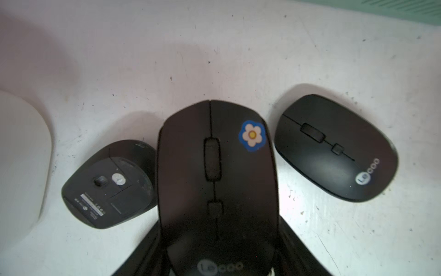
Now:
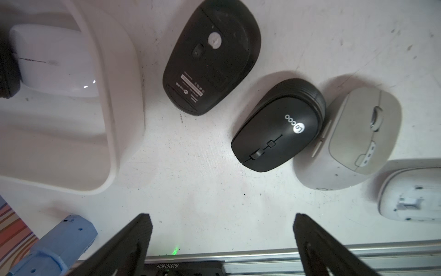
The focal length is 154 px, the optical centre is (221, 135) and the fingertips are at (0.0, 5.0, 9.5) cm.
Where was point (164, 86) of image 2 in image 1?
[62, 197]
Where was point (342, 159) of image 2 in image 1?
out of view
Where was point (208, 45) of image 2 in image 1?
[111, 181]
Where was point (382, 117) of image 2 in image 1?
out of view
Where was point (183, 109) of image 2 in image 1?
[81, 220]
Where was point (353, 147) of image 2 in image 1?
out of view
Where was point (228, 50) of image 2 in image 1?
[131, 190]
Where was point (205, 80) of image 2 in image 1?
[107, 205]
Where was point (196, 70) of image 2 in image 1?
[98, 195]
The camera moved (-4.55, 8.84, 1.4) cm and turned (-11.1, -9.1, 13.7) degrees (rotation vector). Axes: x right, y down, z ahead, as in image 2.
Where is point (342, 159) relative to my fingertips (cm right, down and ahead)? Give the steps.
Match in image 1: out of view, so can't triangulate
Depth by eye ≈ 13.1 cm
Right of the camera ≈ 10.3 cm
Down from the camera ≈ 1.8 cm
From the fingertips = (right, down, depth) - fingertips = (10.3, 1.8, 13.1) - (0.0, 5.0, 9.5) = (10.3, -3.2, 3.6) cm
Between the fingers? no
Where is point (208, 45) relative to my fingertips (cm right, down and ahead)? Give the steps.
Match in image 1: (111, 181)
Lens distortion: small
With the camera's turn undone = (111, 181) rotated by (11.1, 9.1, -13.7) degrees = (157, 166)
Disparity in y = 166 - 45 = 121 px
Pixels from centre = 166 - 135 = 31 px
Depth = (focal length × move down - pixels from centre × move ahead) / disparity = (154 × 8.84 - 31 × 1.4) / 121 = (1361.36 - 43.4) / 121 = 1317.96 / 121 = 10.9 cm
Right of the camera ≈ -1.0 cm
Down from the camera ≈ -6.0 cm
From the fingertips = (right, down, depth) - fingertips = (-1.0, -6.0, 10.9) - (0.0, 5.0, 9.5) = (-1.0, -11.0, 1.4) cm
Between the fingers? no
